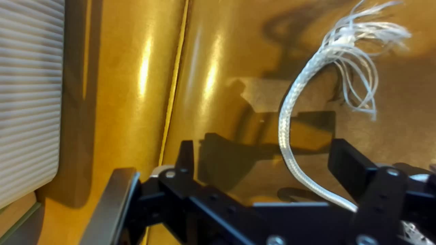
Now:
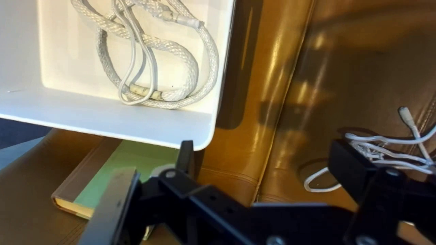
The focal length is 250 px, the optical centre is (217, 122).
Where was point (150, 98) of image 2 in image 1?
out of view
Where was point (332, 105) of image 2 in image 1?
[247, 162]
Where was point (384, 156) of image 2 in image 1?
out of view
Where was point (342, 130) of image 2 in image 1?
hidden
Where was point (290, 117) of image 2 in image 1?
hidden
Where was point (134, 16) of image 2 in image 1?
out of view
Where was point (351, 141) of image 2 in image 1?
hidden
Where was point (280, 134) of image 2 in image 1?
hidden
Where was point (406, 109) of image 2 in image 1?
hidden
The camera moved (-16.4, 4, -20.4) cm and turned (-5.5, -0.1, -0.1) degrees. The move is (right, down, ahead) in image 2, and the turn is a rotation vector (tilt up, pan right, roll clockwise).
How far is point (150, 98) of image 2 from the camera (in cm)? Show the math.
Match in image 1: out of view, so can't triangulate
Estimated depth ≈ 46.3 cm
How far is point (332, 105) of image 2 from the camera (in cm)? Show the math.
Match in image 1: (247, 162)
Lens distortion: small
With the camera's turn undone = (247, 162) rotated by (5.5, 0.1, 0.1) degrees = (247, 138)
Shift in x = 247 − 332 = -85 px
Pixels from centre = 247 − 217 = 30 px
Depth = (focal length × move right − pixels from centre × move ahead) / shift = (250 × (-16.4) − 30 × (-20.4)) / (-85) = (-4100 − (-612)) / (-85) = -3488 / (-85) = 41.0 cm
